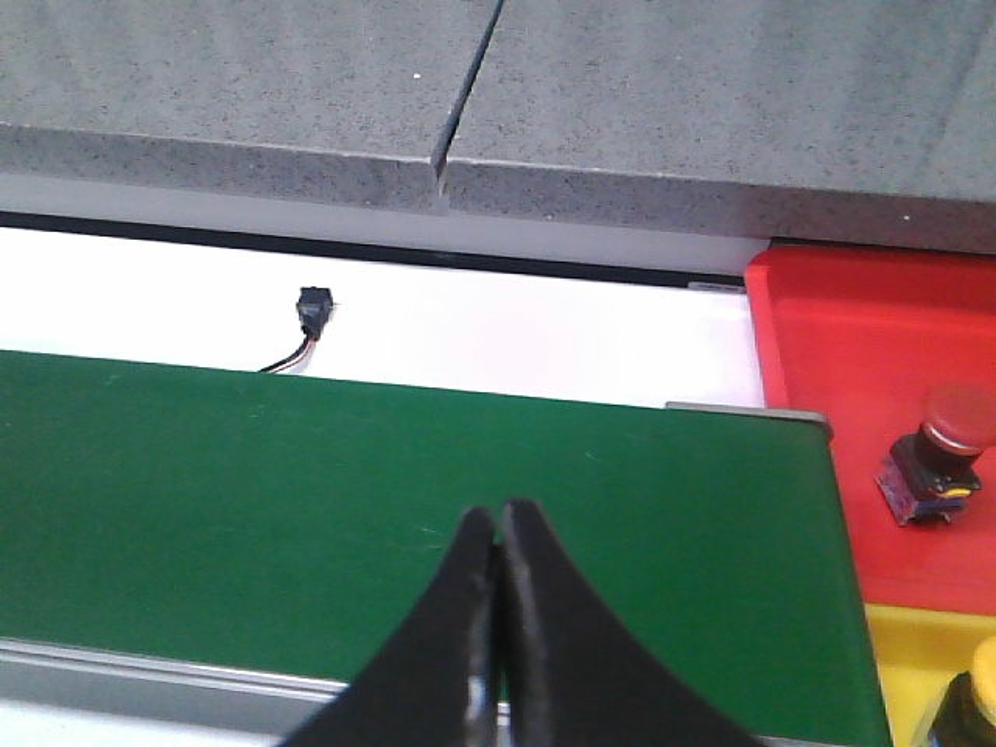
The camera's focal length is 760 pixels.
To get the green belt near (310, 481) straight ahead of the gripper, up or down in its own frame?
Down.
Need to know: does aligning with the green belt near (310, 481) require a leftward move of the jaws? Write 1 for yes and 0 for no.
1
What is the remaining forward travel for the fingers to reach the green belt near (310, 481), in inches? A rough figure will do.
8 inches.
